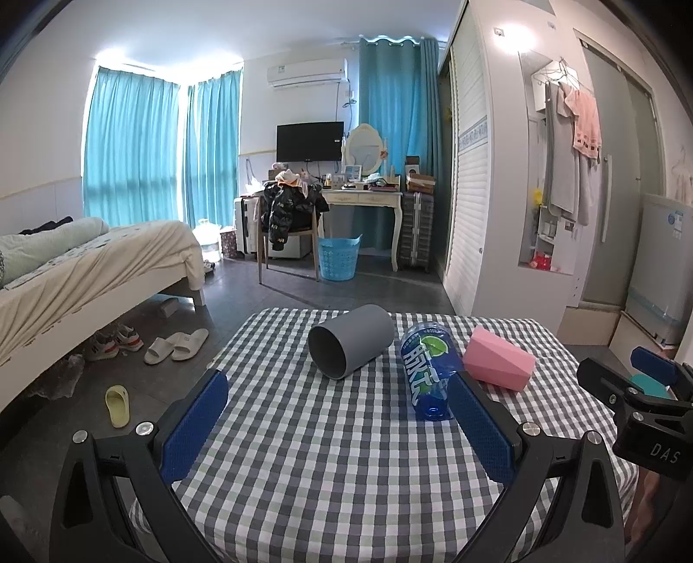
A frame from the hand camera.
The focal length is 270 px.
Q1. From the camera's view, which of right or left makes the statement 'the white wardrobe at (498, 195) lies to the ___ of the grey cup at (351, 345)' true? Format: JSON
A1. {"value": "right"}

Q2. To grab the white wardrobe at (498, 195) from the side while staying clear of the grey cup at (351, 345), approach from its right or left side, camera's view? Format: JSON
A2. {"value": "right"}

Q3. Suppose scene points in front of the lens get negative z values. Which object's z is the minimum of the two, the pink faceted cup at (498, 364) or the white wardrobe at (498, 195)? Format: JSON
A3. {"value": "the white wardrobe"}

Q4. Of the grey cup at (351, 345) and the white wardrobe at (498, 195), is the grey cup at (351, 345) the one that isn't nearer the camera? Format: JSON
A4. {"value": "no"}

Q5. Which way should I slide the picture under the crop box to centre the pink faceted cup at (498, 364), right or left? Format: JSON
A5. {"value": "left"}

